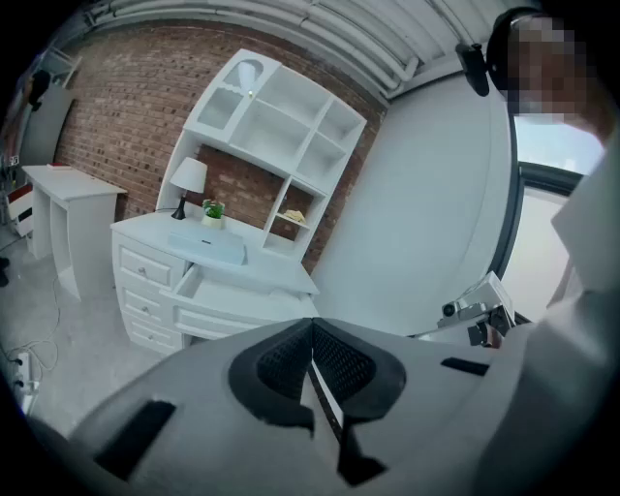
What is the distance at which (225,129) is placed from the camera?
593 millimetres

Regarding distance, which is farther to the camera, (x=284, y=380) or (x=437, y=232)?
(x=437, y=232)

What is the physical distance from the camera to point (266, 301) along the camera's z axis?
65.7 centimetres

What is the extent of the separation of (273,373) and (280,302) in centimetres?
67.8

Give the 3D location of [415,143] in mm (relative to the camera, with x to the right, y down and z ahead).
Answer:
(765, -770, 798)

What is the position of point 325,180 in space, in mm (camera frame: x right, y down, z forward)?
(111, -520, 1052)

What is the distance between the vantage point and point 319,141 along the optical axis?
872 millimetres

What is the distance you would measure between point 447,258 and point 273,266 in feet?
2.802

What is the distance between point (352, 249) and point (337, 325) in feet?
3.449

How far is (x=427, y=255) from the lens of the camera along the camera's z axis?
1.996 ft

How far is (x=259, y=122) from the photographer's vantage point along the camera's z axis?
0.816 m

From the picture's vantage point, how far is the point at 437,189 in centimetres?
62.5

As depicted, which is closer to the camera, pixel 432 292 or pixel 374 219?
pixel 432 292

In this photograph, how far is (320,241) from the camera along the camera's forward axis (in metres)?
1.402

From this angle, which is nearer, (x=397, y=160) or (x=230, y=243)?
(x=230, y=243)

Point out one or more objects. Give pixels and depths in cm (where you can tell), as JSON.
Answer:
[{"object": "white dresser", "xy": [156, 282]}, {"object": "small lamp", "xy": [186, 181], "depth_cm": 61.8}, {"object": "potted plant", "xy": [214, 212], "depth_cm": 78.7}, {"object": "white side table", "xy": [63, 199]}]

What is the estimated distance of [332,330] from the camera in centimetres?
8.8

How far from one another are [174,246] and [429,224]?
117.5 cm
